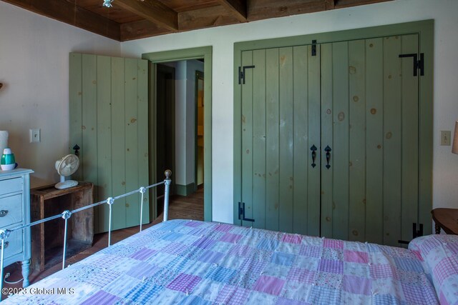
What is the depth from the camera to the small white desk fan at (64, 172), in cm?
263.7
